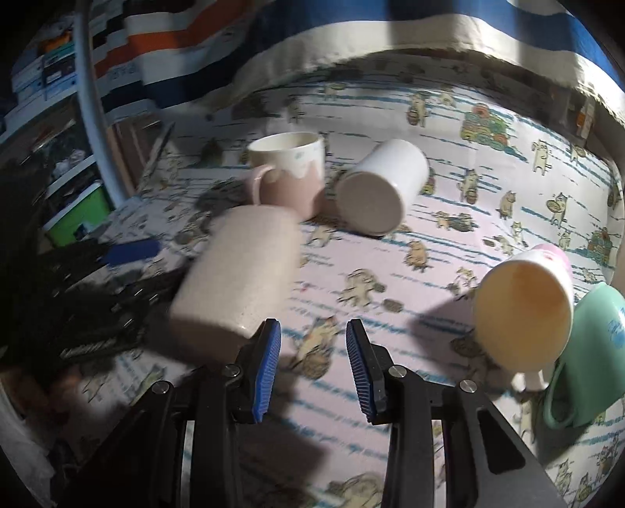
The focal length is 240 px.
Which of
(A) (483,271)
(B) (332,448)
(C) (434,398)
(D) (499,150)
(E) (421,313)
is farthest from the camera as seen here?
(D) (499,150)

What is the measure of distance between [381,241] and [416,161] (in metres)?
0.103

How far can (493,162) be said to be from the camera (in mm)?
237

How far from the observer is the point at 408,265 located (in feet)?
0.689

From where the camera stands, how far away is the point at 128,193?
1.077 m

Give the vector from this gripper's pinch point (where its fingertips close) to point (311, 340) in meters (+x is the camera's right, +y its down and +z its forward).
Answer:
(-0.002, 0.018, 0.037)

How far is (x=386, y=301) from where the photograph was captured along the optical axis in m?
0.184

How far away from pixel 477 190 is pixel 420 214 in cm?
10.7

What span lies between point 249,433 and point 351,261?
0.548ft

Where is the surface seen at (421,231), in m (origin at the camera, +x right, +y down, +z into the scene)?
(0.121, -0.036, 0.246)

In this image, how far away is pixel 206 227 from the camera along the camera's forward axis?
287 mm

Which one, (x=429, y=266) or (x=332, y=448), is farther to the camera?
(x=429, y=266)

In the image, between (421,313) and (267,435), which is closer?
(267,435)

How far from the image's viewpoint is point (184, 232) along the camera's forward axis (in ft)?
0.935

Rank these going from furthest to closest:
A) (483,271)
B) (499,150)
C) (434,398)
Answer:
(499,150)
(483,271)
(434,398)

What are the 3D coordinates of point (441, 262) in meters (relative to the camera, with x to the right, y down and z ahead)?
(0.125, -0.001, 0.209)

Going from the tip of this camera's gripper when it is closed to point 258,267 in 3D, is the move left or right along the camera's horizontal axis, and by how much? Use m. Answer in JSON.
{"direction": "left", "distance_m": 0.032}

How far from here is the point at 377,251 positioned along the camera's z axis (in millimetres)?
228

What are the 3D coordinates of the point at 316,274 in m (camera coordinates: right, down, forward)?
(0.003, 0.010, 0.213)

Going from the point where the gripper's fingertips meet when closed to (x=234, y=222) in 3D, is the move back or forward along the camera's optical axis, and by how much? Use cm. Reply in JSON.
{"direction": "forward", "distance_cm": 3.7}

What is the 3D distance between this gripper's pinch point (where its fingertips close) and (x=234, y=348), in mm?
46

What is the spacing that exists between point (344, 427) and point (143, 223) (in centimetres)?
41.1

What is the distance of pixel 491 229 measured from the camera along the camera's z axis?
242 mm

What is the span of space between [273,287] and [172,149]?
0.502m

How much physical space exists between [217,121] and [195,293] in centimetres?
41.8

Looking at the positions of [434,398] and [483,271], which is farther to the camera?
[483,271]

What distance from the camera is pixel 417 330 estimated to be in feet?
0.530
